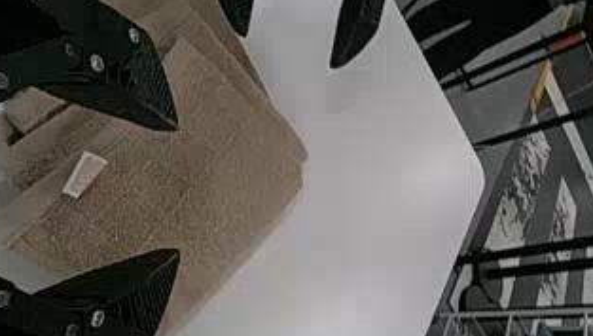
Find out if pixel (x=171, y=192) is farther than 60 cm from the camera
Yes or no?
No.

Find out if pixel (x=25, y=209) is farther than 50 cm from the camera
Yes or no?
No.

Find out if pixel (x=501, y=99) is farther than 200 cm from the camera
Yes or no?
Yes.

Find out if pixel (x=52, y=204) is farther than 20 cm from the camera
Yes or no?
Yes.

Find out if pixel (x=347, y=327) is farther than 50 cm from the camera
Yes or no?
No.

Find out if pixel (x=362, y=101) is farther than 40 cm from the camera
Yes or no?
Yes.

What's the z-distance of pixel (x=97, y=304) from the camera in centimetres?
About 14.2 cm.

how far apart pixel (x=501, y=99) and pixel (x=362, y=101)
Give it in centimetres.
About 333.4 cm.

